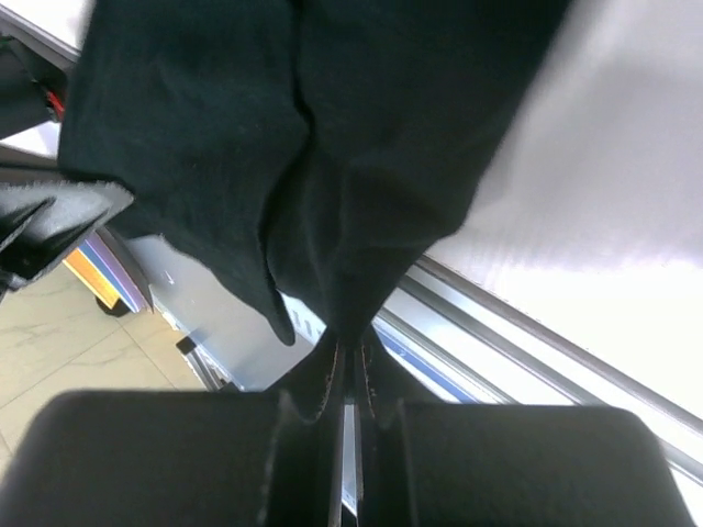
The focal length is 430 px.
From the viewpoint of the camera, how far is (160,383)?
249.0cm

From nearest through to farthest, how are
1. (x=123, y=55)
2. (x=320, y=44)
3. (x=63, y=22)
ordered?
(x=320, y=44) → (x=123, y=55) → (x=63, y=22)

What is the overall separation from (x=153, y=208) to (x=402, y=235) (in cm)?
15.2

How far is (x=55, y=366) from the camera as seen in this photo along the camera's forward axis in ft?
8.233

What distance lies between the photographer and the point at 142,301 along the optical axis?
64.5cm

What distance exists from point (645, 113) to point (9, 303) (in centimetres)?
352.1

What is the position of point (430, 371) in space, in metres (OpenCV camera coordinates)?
(0.034, 0.047, 0.207)

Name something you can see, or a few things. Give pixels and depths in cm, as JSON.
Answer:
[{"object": "black cloth", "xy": [319, 143], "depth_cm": 15.4}]

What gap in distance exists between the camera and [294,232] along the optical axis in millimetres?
182

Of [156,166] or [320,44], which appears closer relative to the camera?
[320,44]

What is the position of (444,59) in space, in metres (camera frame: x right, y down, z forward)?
(0.022, -0.054, 0.109)

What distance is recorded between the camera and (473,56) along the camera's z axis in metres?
0.103

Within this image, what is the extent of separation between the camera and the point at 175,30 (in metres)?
0.171

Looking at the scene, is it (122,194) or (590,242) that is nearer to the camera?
(590,242)

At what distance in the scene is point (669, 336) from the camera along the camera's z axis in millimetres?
117

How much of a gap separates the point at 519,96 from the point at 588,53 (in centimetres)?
1.6

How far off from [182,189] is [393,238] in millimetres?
127

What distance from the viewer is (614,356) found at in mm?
133
